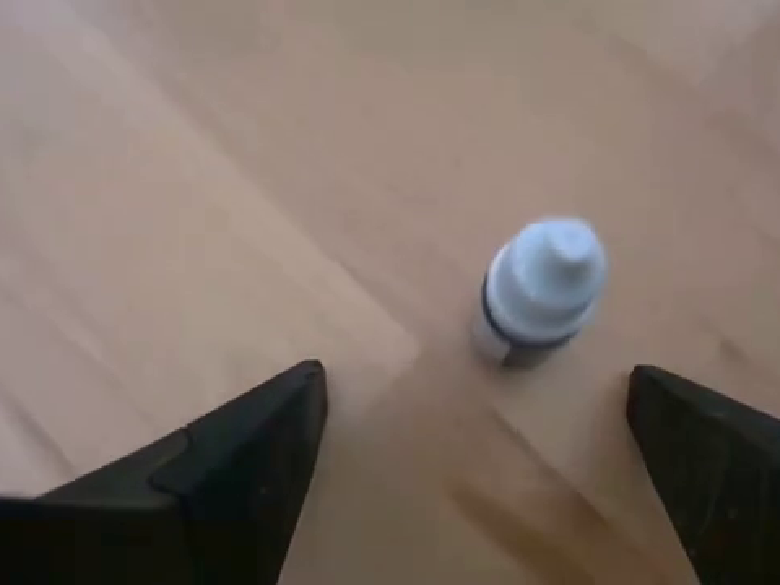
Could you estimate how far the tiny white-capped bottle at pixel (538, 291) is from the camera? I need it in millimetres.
The depth is 81 millimeters.

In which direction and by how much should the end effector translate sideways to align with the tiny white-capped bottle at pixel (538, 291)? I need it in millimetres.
Roughly 5 millimeters to the right for the tiny white-capped bottle at pixel (538, 291).

